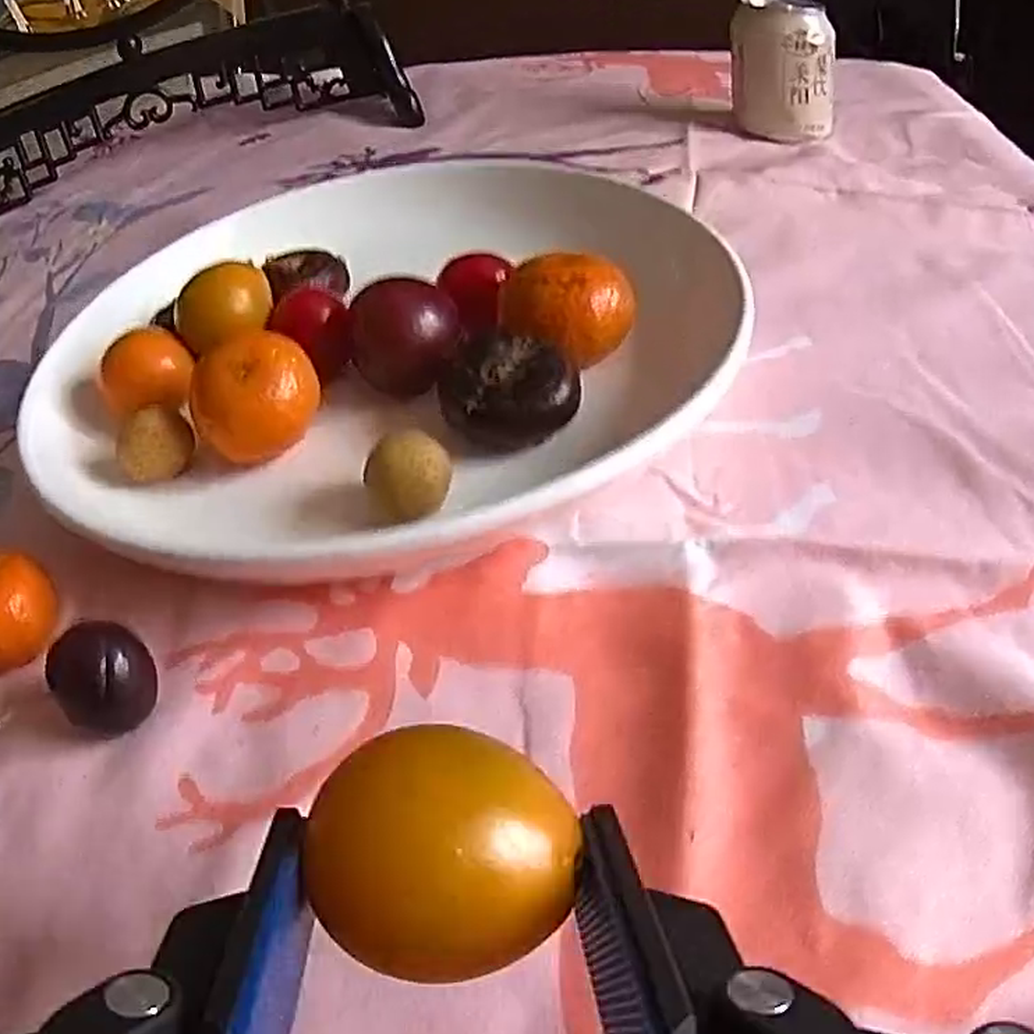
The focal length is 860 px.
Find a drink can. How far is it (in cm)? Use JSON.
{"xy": [788, 66], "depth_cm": 39.6}
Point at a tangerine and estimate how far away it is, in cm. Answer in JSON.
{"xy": [0, 609], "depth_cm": 21.9}
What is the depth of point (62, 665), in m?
0.197
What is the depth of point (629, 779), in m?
0.182
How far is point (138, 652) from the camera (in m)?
0.203
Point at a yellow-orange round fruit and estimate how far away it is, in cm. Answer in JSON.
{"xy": [443, 853], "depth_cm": 10.2}
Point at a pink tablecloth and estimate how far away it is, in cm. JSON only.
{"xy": [952, 683], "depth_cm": 18.0}
